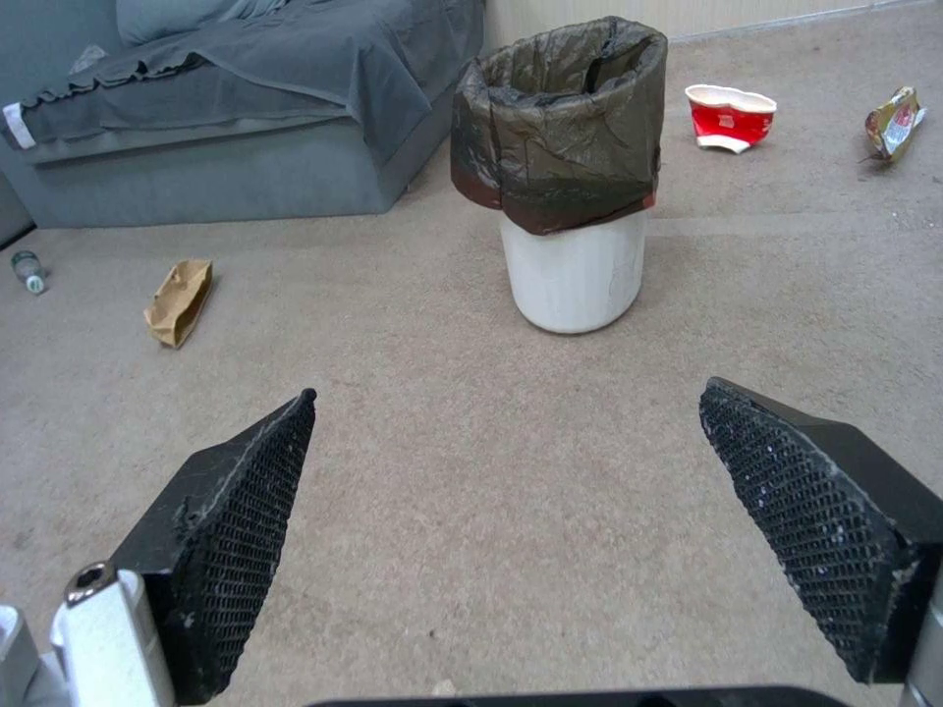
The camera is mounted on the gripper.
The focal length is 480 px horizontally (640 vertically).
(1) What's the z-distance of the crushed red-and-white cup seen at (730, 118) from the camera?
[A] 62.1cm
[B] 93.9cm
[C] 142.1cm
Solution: [B]
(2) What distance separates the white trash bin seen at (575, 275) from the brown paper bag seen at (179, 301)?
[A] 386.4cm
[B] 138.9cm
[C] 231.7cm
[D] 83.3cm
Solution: [D]
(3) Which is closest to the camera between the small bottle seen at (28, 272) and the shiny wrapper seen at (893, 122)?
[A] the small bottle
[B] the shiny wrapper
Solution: [B]
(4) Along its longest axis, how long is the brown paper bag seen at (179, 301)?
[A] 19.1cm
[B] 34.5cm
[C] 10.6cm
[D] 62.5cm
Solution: [A]
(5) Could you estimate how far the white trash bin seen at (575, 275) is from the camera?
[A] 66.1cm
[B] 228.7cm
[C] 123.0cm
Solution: [A]
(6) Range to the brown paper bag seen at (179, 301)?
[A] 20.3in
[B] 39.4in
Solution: [B]
